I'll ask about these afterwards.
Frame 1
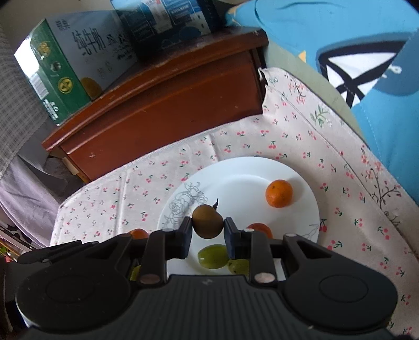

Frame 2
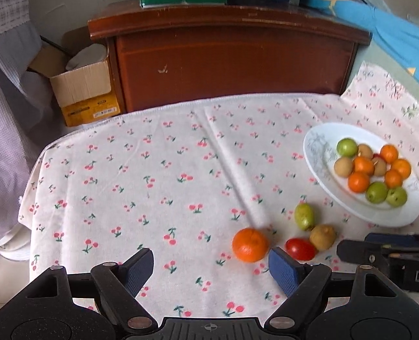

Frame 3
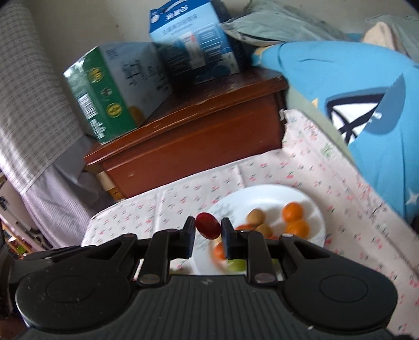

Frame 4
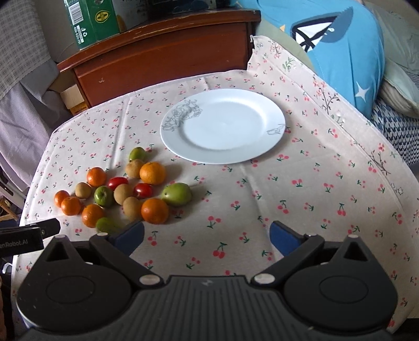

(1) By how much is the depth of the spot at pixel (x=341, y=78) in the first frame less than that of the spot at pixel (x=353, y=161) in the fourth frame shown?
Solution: 9.0 cm
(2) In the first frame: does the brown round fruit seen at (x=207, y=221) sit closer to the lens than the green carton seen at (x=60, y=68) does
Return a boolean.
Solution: true
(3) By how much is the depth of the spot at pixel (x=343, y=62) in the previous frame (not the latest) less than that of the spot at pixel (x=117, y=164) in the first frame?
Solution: 25.8 cm
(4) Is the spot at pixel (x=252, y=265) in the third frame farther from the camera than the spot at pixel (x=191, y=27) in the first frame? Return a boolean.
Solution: false
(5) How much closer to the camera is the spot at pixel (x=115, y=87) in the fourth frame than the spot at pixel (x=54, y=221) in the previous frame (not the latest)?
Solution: 14.0 cm
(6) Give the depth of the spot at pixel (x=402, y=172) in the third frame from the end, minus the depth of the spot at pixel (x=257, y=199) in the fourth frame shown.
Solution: 4.8 cm
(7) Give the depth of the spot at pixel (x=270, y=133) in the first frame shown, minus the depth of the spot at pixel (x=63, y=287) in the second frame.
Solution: 24.8 cm
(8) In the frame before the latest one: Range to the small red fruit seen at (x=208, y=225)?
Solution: 13.7 cm
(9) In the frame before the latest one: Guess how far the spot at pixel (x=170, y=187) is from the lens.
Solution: 46.6 cm
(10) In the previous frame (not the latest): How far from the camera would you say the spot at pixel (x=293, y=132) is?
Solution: 35.8 cm
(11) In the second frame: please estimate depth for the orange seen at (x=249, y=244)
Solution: 19.7 cm
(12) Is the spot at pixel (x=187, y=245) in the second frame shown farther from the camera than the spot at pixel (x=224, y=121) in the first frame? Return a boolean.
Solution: false
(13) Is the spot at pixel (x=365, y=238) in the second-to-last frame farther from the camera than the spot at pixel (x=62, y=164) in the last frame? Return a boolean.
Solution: false
